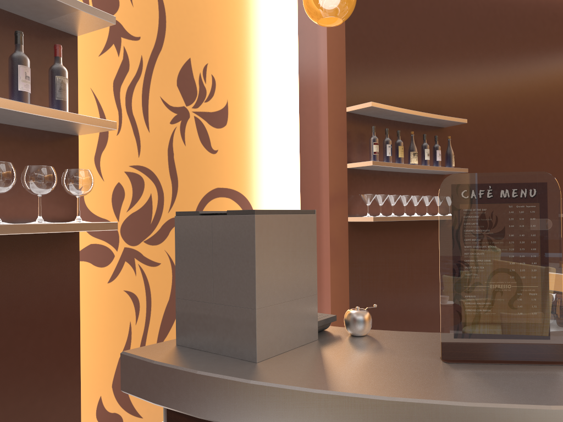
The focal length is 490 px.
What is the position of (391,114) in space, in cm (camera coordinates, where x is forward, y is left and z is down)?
(395, -89, -79)

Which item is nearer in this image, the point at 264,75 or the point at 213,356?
the point at 213,356

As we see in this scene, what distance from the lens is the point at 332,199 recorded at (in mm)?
3961

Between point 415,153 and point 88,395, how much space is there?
3064 mm

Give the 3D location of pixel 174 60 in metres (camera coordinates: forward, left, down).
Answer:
(3.54, 0.78, -1.09)

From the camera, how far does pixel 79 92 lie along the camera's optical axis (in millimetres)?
2997

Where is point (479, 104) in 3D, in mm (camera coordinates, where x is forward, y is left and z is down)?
(4847, -1965, -1058)

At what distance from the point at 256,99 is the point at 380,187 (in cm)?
130

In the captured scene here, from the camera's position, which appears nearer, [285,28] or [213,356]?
[213,356]

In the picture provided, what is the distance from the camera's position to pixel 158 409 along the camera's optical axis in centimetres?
338

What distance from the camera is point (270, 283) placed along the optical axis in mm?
1122

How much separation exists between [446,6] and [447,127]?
1155mm

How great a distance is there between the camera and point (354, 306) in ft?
12.7

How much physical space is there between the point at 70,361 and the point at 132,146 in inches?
62.1

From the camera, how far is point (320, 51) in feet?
16.3

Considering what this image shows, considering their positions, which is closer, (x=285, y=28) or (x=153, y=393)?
(x=153, y=393)

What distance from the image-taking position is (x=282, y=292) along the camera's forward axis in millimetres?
1158

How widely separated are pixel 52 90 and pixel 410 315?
136 inches

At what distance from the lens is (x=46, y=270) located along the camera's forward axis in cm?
204

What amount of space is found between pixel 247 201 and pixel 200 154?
605 mm

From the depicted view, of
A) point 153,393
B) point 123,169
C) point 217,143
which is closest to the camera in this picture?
point 153,393

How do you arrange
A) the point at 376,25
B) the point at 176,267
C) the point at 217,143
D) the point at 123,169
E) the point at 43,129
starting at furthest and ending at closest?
the point at 376,25 → the point at 217,143 → the point at 123,169 → the point at 43,129 → the point at 176,267

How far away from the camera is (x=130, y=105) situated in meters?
3.26
